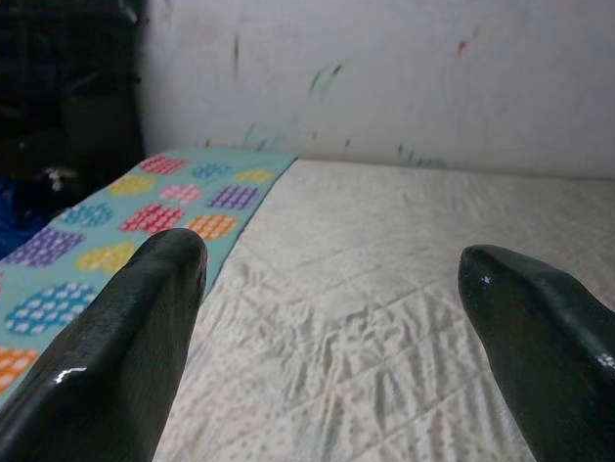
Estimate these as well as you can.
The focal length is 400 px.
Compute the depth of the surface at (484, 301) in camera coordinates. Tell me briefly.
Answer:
3.5 inches.
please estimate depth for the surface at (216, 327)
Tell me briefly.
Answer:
Roughly 25.4 inches from the viewpoint.
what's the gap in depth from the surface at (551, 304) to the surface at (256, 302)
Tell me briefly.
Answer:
Something like 24.9 inches.
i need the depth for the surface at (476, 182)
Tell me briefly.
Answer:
48.1 inches from the camera.
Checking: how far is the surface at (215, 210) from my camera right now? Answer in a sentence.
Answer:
The surface at (215, 210) sits about 39.4 inches away.
